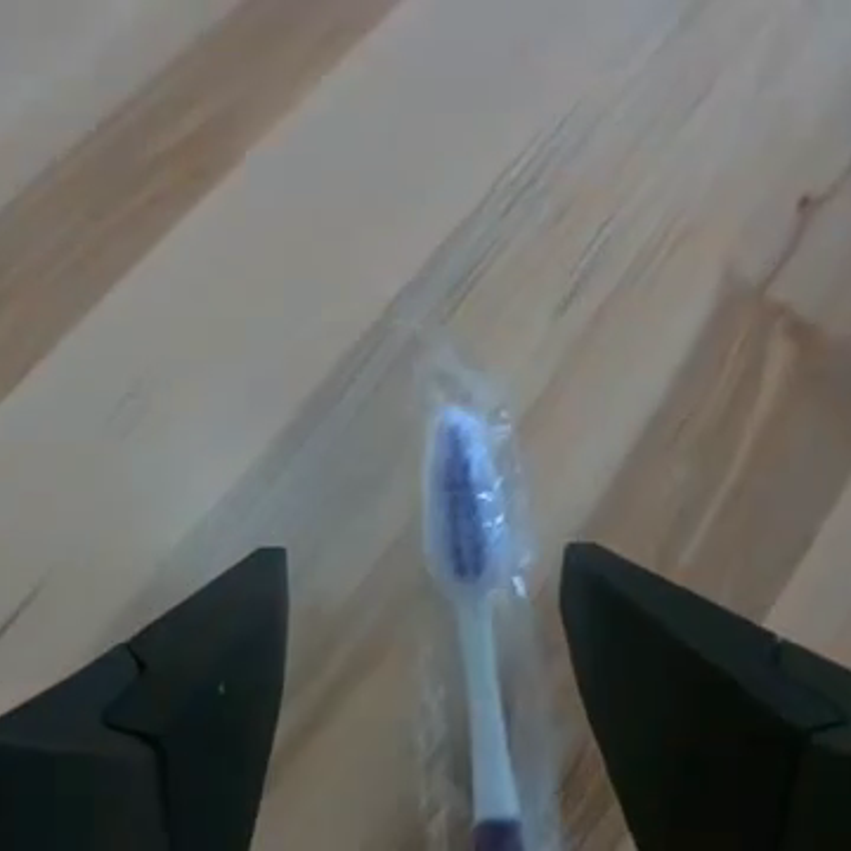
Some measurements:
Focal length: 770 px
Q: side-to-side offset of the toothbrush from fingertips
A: right by 0.7 centimetres
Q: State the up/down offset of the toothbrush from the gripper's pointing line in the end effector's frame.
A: up by 0.2 centimetres
